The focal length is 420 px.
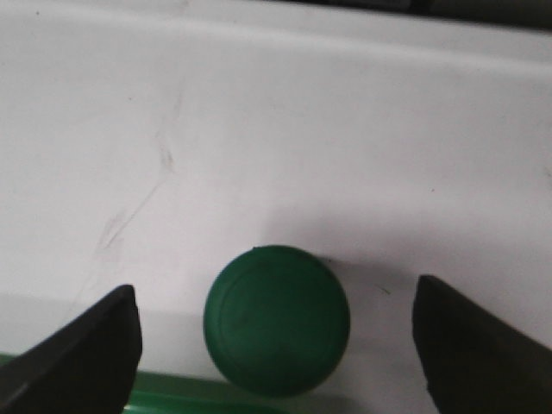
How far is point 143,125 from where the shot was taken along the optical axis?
0.190 metres

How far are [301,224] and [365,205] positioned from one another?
0.029 metres

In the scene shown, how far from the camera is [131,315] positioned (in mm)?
109

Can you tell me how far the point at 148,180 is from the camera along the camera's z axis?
7.31 inches

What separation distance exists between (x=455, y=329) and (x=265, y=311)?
4.3 cm

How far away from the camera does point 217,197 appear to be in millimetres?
184

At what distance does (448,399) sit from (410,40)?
0.156m

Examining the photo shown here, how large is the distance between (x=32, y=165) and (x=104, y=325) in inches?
4.90

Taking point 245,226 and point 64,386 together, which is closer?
point 64,386

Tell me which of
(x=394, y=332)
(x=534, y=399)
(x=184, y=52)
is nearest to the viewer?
(x=534, y=399)

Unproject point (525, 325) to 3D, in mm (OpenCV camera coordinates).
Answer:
(101, 52, 174)

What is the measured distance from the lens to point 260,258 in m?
0.106

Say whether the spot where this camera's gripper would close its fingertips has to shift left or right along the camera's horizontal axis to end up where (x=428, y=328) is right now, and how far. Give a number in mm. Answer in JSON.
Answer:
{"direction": "right", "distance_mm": 37}

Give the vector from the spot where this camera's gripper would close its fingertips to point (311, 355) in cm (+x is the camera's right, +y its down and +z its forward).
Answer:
(0.7, 0.5, -1.7)

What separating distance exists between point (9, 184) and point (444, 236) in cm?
19.0

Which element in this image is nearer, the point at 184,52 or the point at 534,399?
the point at 534,399

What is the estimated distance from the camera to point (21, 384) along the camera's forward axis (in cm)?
7.0

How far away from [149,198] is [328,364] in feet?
0.377

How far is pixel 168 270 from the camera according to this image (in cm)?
17.8

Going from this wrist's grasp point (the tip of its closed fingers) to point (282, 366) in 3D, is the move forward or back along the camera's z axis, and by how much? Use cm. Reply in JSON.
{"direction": "back", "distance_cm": 1.7}

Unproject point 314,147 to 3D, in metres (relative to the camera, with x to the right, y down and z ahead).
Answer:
(0.016, -0.022, 0.188)

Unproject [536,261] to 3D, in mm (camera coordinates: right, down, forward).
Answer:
(108, 27, 179)

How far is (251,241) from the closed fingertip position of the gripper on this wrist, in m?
0.066

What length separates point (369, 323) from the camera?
0.174 m

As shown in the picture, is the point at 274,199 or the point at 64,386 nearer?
the point at 64,386

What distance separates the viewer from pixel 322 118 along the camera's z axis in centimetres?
19.1

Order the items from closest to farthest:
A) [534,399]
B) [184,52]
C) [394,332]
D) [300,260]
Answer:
[534,399]
[300,260]
[394,332]
[184,52]
